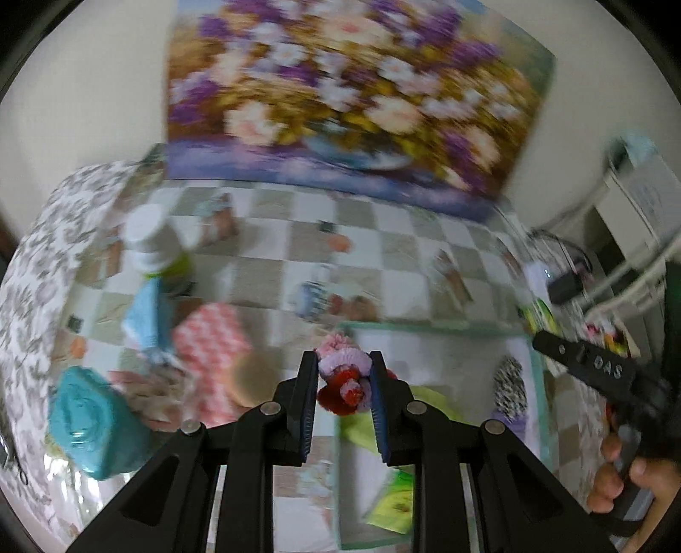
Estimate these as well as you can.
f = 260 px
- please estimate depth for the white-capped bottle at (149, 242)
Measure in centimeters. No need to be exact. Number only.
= 19
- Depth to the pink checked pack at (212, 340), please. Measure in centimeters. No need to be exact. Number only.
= 22
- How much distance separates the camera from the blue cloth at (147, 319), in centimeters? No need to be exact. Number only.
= 19
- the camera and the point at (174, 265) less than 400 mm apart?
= yep
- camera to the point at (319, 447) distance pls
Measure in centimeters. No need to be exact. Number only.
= 22
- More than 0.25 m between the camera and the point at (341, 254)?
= yep
